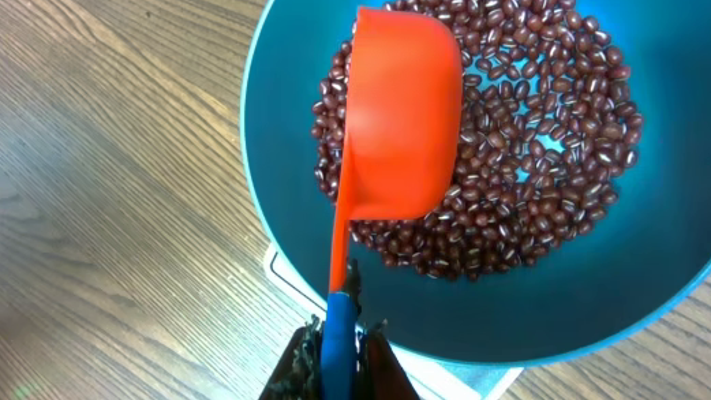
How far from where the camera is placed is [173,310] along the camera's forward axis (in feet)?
1.050

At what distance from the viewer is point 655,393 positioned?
224mm

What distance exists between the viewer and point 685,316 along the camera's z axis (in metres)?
0.217

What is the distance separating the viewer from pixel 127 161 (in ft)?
1.059

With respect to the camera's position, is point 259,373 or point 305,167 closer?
point 305,167

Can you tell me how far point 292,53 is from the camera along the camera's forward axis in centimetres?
18.1

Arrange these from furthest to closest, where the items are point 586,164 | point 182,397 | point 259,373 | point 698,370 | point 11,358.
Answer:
point 11,358
point 182,397
point 259,373
point 698,370
point 586,164

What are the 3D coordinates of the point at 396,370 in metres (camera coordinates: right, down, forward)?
(0.007, 0.028, 0.073)

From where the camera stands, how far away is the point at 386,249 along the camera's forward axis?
199 millimetres

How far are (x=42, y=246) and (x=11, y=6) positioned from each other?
0.642 feet

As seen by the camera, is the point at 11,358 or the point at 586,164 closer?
the point at 586,164

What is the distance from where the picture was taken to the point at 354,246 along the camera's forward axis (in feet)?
0.643

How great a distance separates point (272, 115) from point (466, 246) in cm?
10.0

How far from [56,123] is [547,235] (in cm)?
36.1

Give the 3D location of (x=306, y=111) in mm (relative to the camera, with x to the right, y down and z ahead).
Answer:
(-22, -40, 197)

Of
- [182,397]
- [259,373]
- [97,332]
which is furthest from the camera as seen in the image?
[97,332]

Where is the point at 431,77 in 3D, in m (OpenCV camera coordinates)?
(0.020, -0.033, 0.116)

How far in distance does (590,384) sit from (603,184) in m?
0.119

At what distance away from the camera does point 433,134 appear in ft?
0.383

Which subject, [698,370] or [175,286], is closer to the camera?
[698,370]

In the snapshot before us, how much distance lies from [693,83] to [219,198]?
10.20 inches

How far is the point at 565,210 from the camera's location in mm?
183

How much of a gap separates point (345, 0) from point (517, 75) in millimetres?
80
